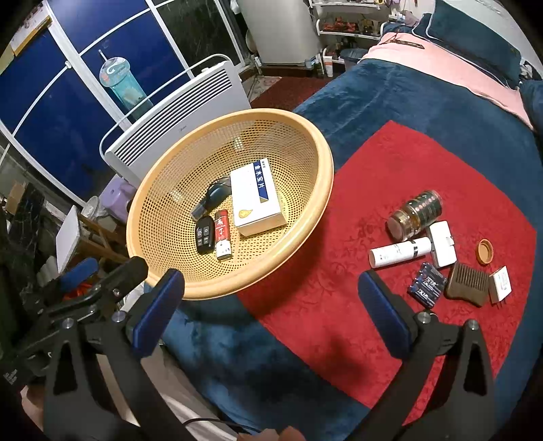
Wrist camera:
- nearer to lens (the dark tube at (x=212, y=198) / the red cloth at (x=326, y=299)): The red cloth
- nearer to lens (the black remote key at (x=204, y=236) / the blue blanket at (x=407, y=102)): The black remote key
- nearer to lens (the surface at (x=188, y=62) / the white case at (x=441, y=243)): The white case at (x=441, y=243)
